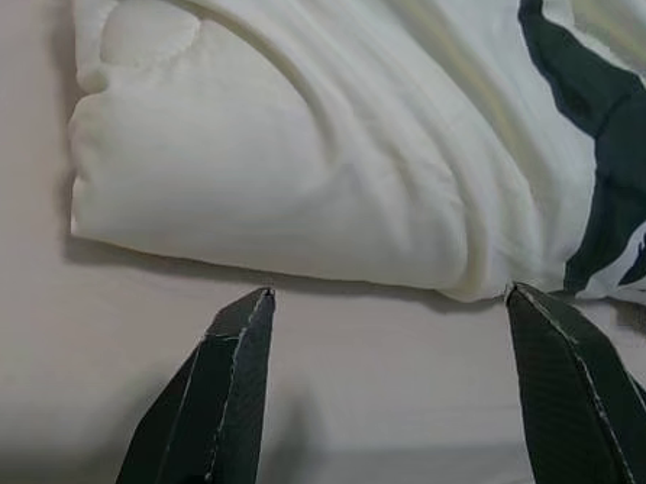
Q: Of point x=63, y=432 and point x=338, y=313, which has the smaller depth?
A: Point x=63, y=432
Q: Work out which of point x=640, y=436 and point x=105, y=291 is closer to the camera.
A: Point x=640, y=436
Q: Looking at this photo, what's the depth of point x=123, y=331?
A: 19.0 cm
